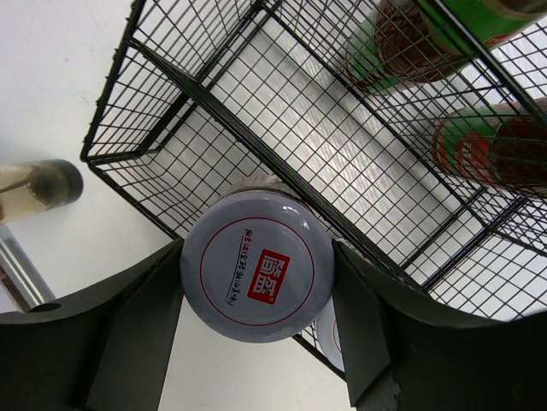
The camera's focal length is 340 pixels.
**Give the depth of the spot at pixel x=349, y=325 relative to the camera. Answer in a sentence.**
The range from the camera to the spot at pixel x=349, y=325 is 11 centimetres.

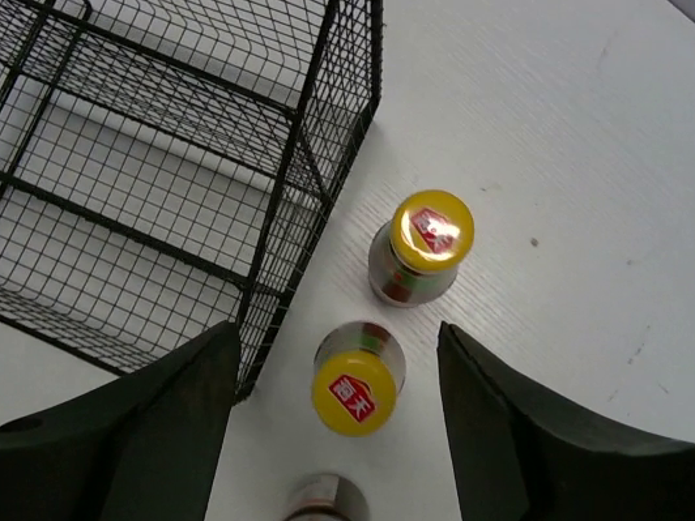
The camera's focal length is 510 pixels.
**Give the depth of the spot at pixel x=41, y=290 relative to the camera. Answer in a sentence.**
The range from the camera to the spot at pixel x=41, y=290 is 40 centimetres.

